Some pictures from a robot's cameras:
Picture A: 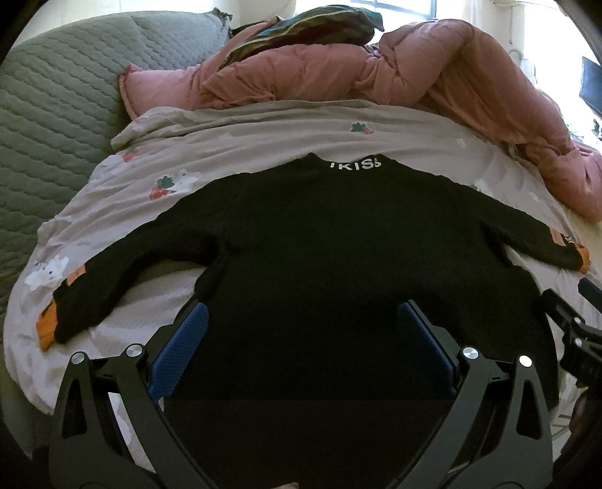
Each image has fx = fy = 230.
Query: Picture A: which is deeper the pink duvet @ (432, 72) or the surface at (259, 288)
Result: the pink duvet @ (432, 72)
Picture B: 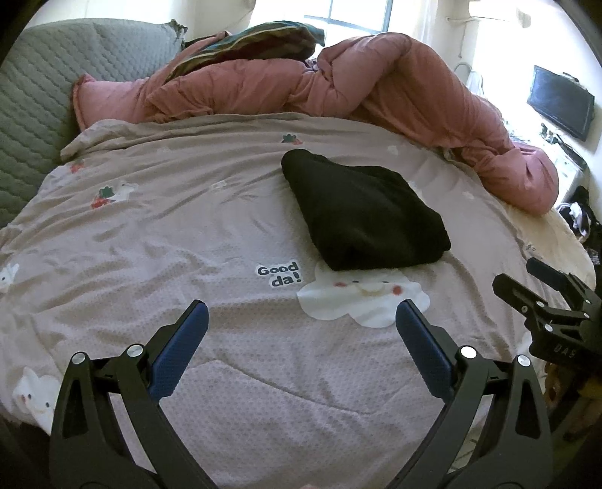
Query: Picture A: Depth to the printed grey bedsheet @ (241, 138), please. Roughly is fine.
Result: 18 inches
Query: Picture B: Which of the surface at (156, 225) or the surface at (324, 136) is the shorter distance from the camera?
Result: the surface at (156, 225)
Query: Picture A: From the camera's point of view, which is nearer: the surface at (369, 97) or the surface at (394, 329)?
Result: the surface at (394, 329)
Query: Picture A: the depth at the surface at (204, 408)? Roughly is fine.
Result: 5 inches
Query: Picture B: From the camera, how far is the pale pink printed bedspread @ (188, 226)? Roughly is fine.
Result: 12 inches
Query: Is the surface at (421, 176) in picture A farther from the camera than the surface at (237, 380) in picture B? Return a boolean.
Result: true
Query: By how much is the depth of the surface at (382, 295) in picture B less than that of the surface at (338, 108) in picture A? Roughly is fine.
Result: 12 inches
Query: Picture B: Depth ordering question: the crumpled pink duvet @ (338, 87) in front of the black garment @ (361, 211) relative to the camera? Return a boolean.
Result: false
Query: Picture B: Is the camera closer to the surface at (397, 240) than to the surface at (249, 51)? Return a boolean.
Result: true
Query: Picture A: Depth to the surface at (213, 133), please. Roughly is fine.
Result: 19 inches
